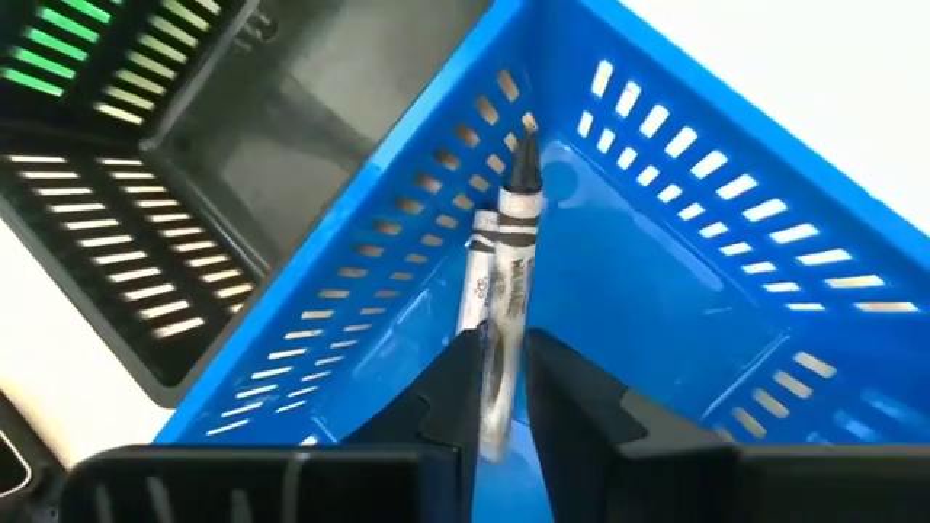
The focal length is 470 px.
Input: Camera distance of the blue tray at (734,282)? Reply in plain English.
Output: The camera sees the blue tray at a depth of 12.8 cm.
Input: Estimate the distance from the fingertips to the grey crayon at (518,259). Reply in plain English.
Output: The distance from the fingertips to the grey crayon at (518,259) is 2.3 cm.
Input: how far is the blue tray off the gripper centerline, left or right? Reply in plain English.
Output: The side-to-side move that centers the gripper on the blue tray is 6.4 cm to the right.
